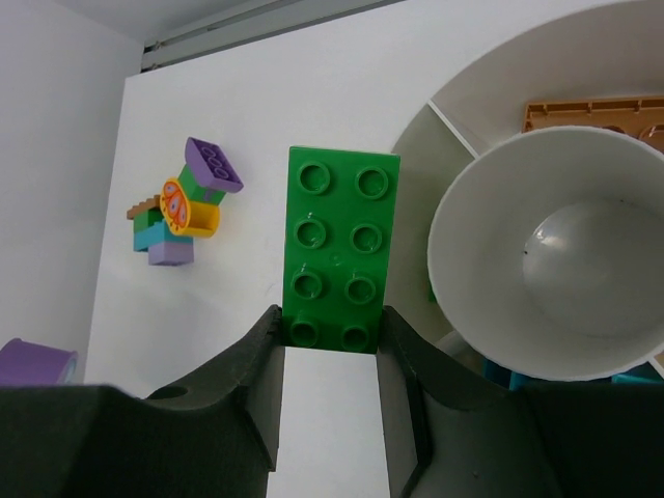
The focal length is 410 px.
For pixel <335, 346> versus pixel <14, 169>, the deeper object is pixel <14, 169>.
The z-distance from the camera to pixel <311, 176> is 12 cm.
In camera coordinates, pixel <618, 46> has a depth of 12 cm.
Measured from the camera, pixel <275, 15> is 38 cm away.
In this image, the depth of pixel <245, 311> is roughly 35 cm.
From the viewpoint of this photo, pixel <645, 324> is 14 cm away.
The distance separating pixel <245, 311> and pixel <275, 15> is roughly 28 cm.
